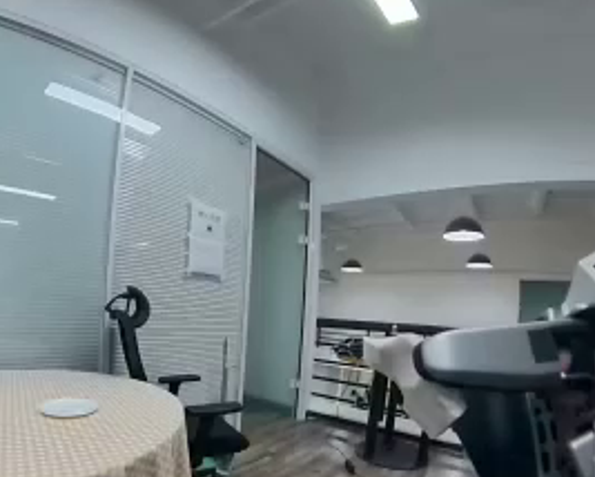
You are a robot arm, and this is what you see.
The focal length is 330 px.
<question>the depth at the plate, in cm? Leave out the unit.</question>
<answer>66</answer>
<question>Measure the point at (x=464, y=157) to the point at (x=426, y=241), straight line. I need it in cm. Leave out the unit.</question>
<answer>249</answer>
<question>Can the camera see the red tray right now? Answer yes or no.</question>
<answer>no</answer>
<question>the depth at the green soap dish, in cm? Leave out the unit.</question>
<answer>not in frame</answer>
